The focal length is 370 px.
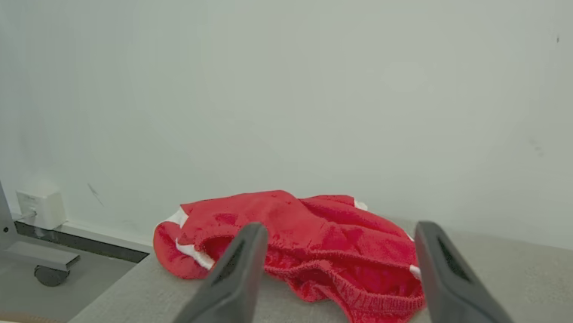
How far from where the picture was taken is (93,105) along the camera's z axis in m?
0.846

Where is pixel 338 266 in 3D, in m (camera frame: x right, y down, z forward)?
(0.043, 0.088, 0.298)

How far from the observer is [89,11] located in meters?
0.780

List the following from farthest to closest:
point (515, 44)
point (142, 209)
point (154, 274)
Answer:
point (142, 209) → point (515, 44) → point (154, 274)

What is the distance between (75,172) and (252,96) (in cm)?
51.0

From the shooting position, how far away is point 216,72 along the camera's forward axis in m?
0.726

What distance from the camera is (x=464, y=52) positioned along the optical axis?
569 millimetres

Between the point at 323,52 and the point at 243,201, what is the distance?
14.47 inches

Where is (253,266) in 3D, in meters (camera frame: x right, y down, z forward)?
(-0.008, 0.026, 0.092)

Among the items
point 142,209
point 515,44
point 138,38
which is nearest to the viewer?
point 515,44

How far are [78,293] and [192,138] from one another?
451 mm

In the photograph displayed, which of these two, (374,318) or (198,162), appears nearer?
(374,318)

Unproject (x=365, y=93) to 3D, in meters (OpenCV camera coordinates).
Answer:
(0.137, -0.118, 0.638)

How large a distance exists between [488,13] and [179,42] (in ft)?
1.756

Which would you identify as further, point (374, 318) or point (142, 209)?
point (142, 209)

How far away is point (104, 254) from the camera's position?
38.74 inches

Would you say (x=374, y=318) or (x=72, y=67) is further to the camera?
(x=72, y=67)

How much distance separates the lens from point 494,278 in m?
0.328

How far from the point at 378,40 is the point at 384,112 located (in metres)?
0.117

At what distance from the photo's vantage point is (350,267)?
29.9 cm

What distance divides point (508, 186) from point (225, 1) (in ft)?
1.917

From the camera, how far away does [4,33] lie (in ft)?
2.849

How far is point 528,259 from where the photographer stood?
0.364 metres
